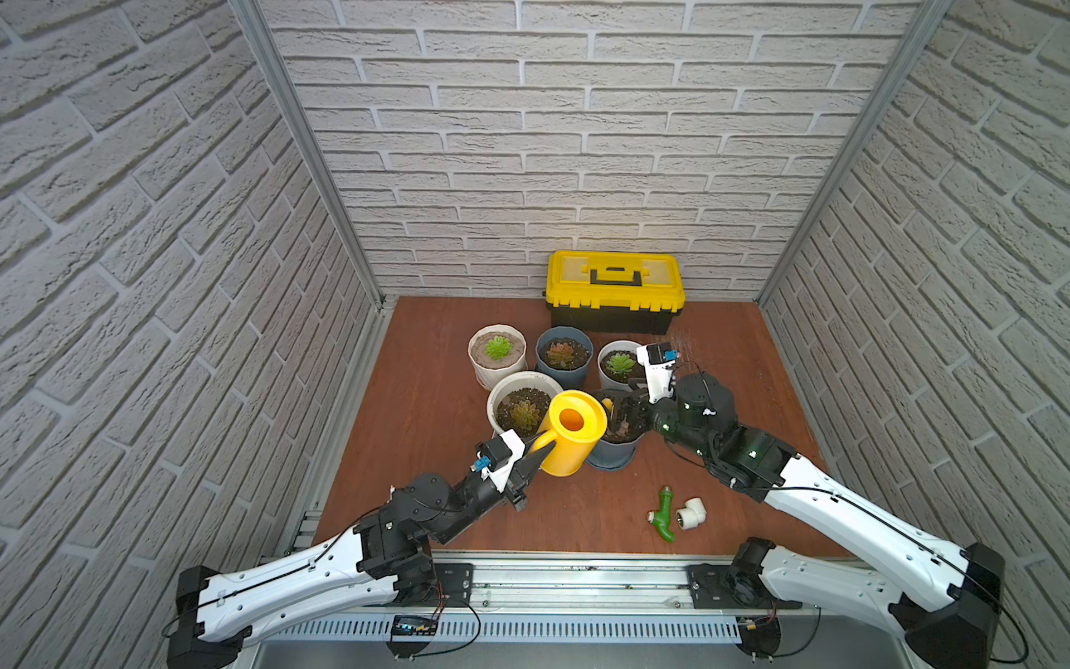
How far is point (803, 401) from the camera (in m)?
1.077
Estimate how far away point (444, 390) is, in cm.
102.5
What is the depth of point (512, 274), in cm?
120.1
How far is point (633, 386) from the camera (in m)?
0.742
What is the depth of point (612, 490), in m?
0.872
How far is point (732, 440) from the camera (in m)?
0.565
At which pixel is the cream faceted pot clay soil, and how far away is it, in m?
(496, 351), 0.952 m
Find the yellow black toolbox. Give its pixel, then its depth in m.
(609, 292), 1.019 m
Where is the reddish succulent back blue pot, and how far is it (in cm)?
(560, 353), 96.6 cm
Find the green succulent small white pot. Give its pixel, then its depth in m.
(619, 363), 0.951 m
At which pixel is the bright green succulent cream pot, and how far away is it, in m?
(499, 347), 0.956 m
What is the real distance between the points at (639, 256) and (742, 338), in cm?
37.8
